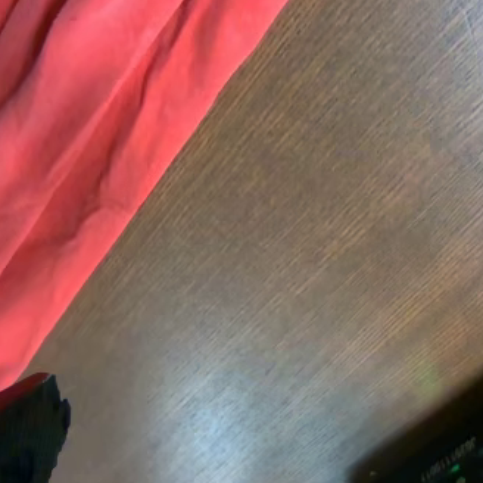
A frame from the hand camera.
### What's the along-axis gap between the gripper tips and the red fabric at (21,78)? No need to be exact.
126 mm

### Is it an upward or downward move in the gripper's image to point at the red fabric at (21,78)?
Up

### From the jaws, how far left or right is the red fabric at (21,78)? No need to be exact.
107 mm to the left

